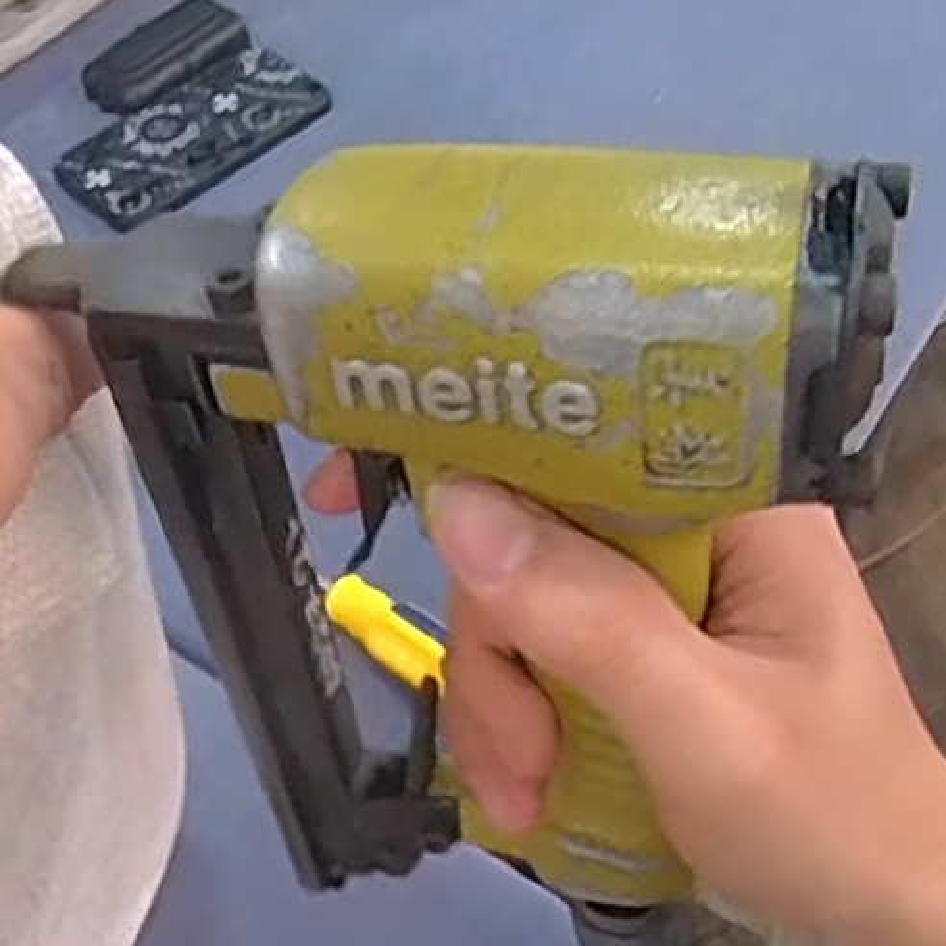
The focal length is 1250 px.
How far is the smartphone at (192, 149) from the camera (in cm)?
78.8
